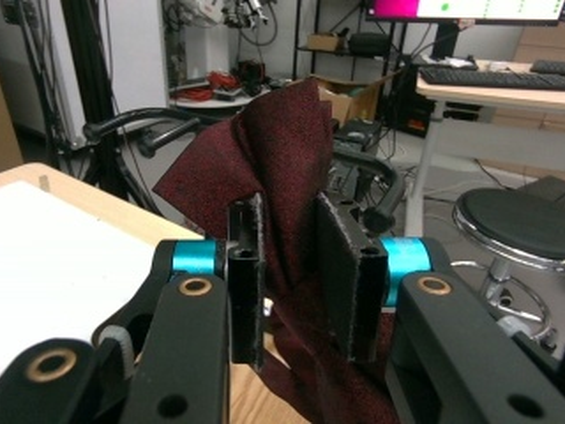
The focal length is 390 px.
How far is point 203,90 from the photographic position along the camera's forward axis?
2749 mm

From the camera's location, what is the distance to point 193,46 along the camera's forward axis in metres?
2.79

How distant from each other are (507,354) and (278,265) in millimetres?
62

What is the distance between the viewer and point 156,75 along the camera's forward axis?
221.6cm

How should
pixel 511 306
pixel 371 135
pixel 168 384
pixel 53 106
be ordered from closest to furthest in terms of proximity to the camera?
pixel 168 384
pixel 53 106
pixel 511 306
pixel 371 135

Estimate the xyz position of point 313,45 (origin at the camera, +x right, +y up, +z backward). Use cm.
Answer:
(22.2, 122.8, -284.5)

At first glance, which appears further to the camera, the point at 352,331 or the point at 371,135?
the point at 371,135

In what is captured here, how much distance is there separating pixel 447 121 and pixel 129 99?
1642 millimetres

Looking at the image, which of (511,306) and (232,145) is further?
(511,306)

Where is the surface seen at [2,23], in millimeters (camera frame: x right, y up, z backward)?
(-1406, 946, -1802)

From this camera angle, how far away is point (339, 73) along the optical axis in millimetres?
3001

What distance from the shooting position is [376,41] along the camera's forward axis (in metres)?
2.58

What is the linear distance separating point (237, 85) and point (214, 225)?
114.85 inches

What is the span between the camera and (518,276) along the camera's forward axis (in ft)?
4.84

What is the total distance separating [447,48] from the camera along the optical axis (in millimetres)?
1504

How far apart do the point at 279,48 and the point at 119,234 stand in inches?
119.27

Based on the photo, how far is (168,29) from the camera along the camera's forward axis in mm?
2698
